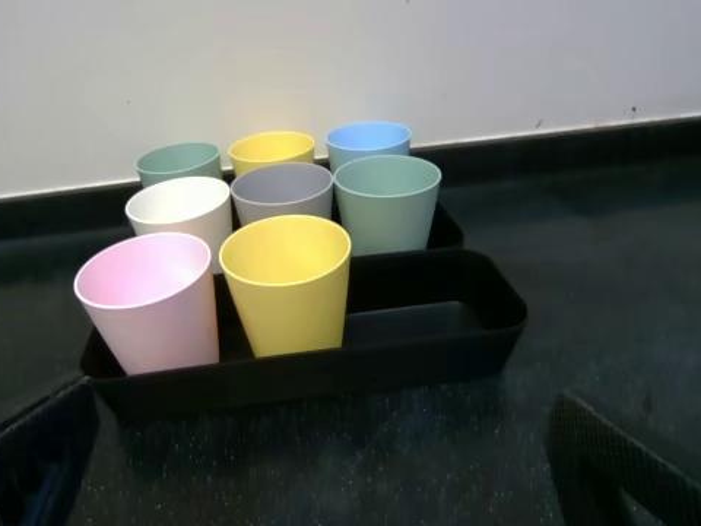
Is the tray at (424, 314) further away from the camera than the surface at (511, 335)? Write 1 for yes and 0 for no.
1

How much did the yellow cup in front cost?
The photo can't tell.

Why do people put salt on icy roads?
Salt lowers the freezing point of water, which helps the ice melt.

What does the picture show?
Several colourful cups stand in black trays on a dark surface in front of a pale wall.

